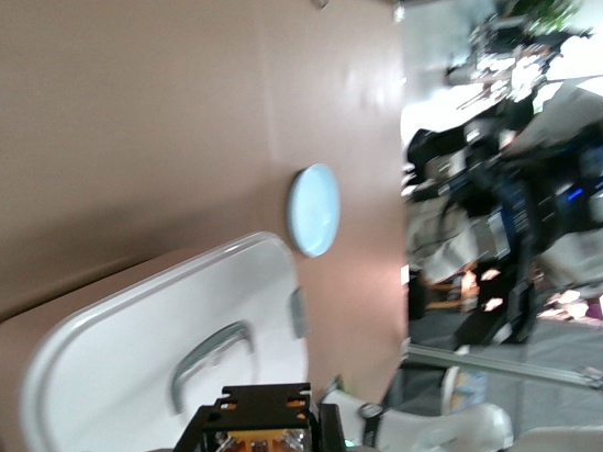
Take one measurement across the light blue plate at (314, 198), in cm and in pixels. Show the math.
True size ≈ 18.2 cm
Edges: (314, 165), (314, 256)
Size in pixels = 256 - 165 = 91 px
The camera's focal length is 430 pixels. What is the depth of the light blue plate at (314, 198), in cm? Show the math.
Distance = focal length · true size / size in pixels = 430 · 18.2 / 91 = 86.0 cm
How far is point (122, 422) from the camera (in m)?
0.324
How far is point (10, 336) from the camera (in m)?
0.345
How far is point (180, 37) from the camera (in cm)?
54.4
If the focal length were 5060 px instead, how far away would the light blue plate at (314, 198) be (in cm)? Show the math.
Distance = focal length · true size / size in pixels = 5060 · 18.2 / 91 = 1012.0 cm
